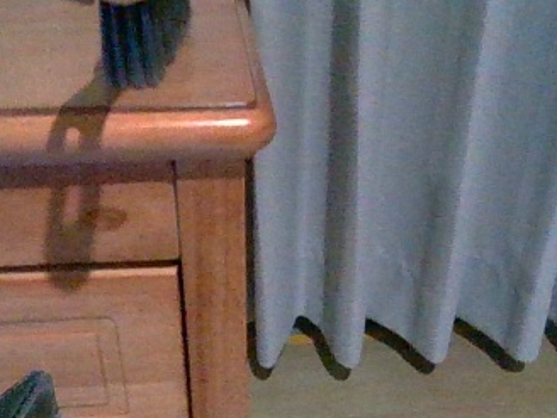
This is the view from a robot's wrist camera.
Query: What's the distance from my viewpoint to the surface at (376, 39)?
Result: 69.6 centimeters
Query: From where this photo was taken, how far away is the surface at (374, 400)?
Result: 96.6 centimeters
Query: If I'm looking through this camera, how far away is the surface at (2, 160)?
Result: 34.3 centimeters
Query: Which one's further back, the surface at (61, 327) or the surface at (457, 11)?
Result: the surface at (457, 11)
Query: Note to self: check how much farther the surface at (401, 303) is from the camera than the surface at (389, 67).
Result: 16.9 centimeters
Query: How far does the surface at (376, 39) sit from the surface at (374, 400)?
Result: 52.4 centimeters
